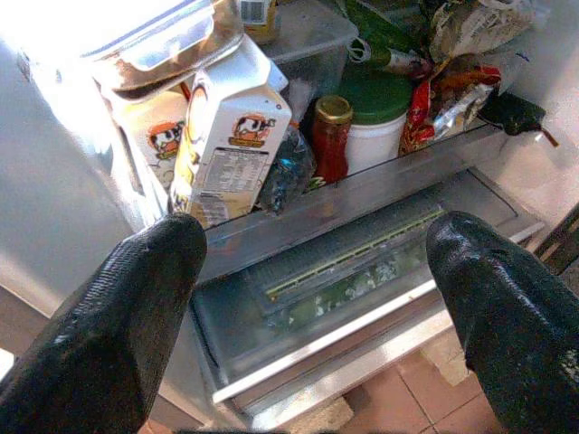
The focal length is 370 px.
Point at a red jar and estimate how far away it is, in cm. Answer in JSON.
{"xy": [330, 135], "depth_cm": 37.7}
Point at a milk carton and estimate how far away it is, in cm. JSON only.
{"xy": [231, 135], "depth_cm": 30.7}
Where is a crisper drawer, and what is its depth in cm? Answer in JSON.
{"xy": [344, 271], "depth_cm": 47.8}
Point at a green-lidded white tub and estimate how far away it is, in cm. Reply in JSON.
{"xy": [381, 117], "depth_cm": 39.8}
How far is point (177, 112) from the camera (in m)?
0.356
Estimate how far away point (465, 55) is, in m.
0.416
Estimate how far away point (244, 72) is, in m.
0.293
